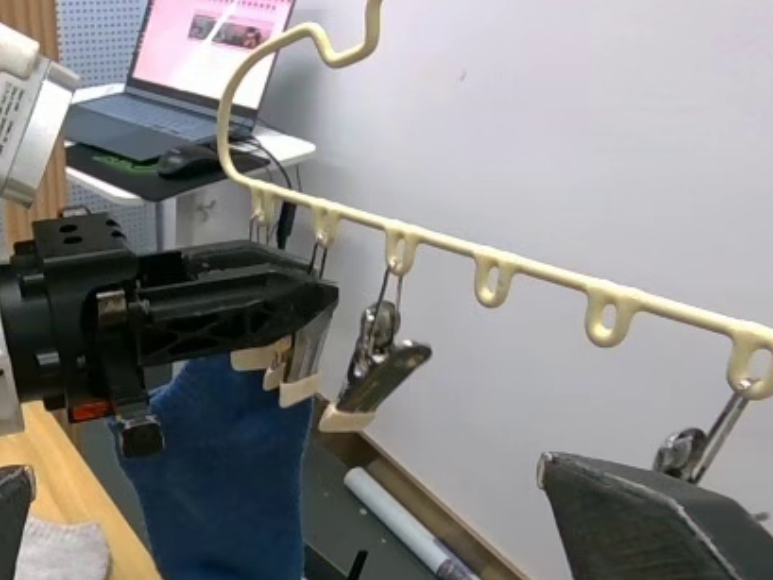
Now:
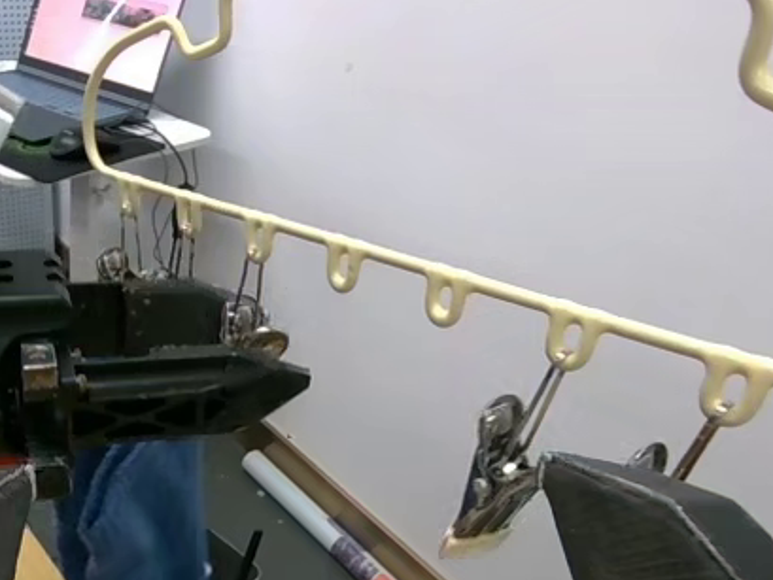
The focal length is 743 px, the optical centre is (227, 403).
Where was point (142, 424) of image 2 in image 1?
moved
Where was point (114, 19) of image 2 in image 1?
[218, 39]
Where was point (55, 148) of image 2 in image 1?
[163, 167]
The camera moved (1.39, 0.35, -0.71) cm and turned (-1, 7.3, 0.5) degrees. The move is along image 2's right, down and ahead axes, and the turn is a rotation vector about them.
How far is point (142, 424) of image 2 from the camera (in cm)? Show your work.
Same point in image 1: it moved, so can't triangulate
Depth by eye ~ 19.8 cm
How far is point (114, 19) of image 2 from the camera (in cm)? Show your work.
Same point in image 1: (218, 39)
Lens distortion: small
Corrected for the turn = (218, 39) rotated by (1, -7.3, -0.5) degrees = (119, 20)
Disparity in x = 119 - 114 = 5 px, too small to triangulate
Depth by eye ~ 108.4 cm
